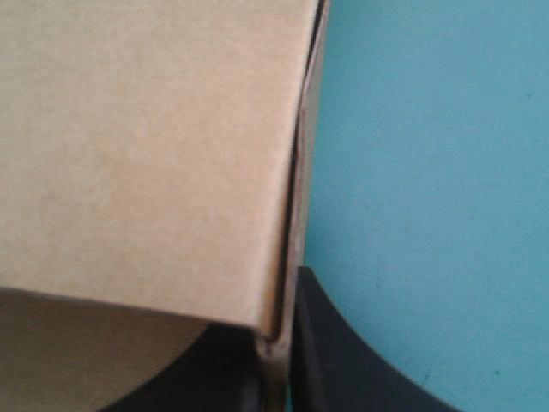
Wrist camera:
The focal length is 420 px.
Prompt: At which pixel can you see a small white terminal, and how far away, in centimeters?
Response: not in this picture

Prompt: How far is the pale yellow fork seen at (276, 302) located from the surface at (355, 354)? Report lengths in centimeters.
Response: not in the image

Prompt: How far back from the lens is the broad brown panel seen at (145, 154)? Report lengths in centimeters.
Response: 8 centimetres

